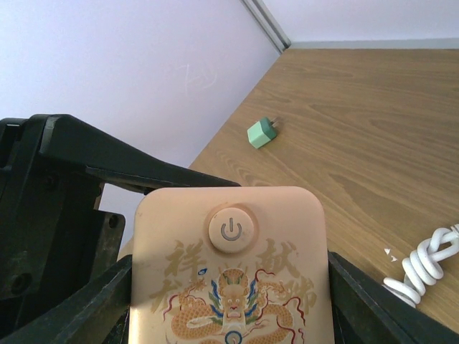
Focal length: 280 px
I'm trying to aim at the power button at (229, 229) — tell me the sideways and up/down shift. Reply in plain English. The lateral and vertical move bringing the gripper in line with the power button at (229, 229) is 1 mm left and 23 mm up.
